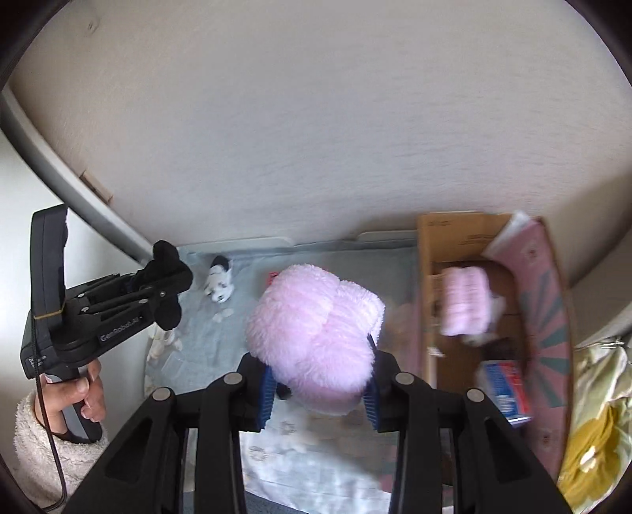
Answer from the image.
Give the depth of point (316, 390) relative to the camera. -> I'd say 3.4 in.
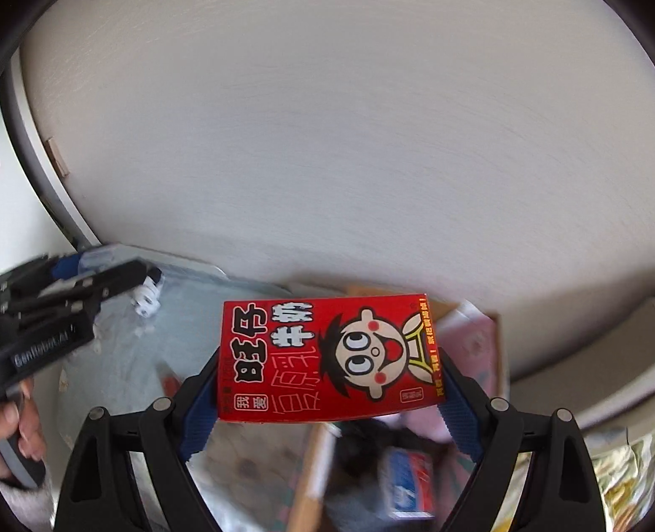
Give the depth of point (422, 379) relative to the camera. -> I'd say 3.4 in.
